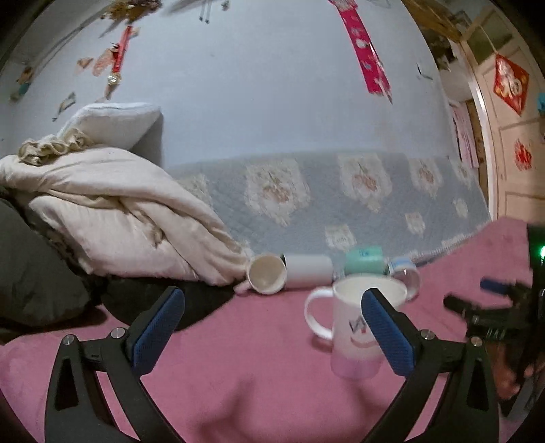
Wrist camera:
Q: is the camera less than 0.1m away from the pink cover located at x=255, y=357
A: No.
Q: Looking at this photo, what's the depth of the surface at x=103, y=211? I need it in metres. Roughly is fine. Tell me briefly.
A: Roughly 0.27m.
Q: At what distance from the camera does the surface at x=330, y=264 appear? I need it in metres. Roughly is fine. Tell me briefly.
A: 0.45m or so.
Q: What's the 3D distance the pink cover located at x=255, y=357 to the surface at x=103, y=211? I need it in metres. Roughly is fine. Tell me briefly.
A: Around 0.33m.
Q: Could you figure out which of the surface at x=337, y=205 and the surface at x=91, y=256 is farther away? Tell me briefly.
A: That's the surface at x=337, y=205.
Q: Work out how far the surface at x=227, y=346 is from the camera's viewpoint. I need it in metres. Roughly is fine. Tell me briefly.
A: Approximately 0.25m.
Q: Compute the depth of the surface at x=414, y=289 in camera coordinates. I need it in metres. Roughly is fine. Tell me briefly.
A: Close to 0.35m.
